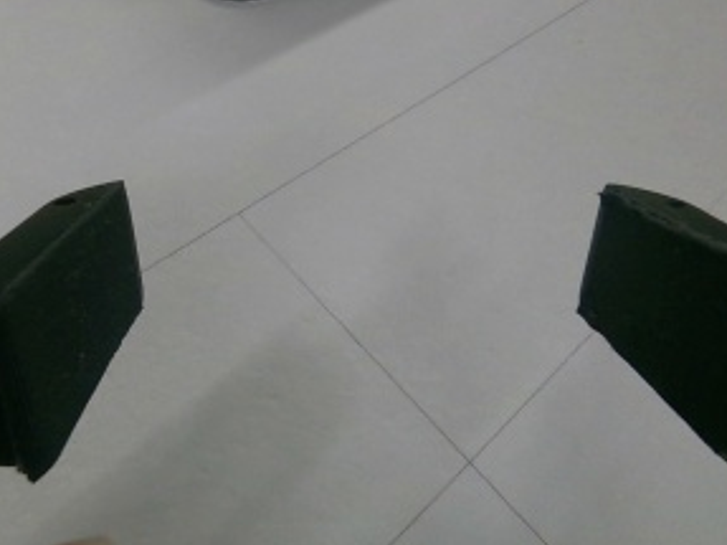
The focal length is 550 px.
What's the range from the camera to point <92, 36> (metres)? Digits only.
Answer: 0.189
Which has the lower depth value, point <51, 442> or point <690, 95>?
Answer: point <51, 442>
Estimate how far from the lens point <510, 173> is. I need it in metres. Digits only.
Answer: 0.184
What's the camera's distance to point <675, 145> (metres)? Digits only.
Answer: 0.203
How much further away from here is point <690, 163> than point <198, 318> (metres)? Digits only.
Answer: 0.058
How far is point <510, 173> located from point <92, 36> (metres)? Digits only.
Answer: 0.155
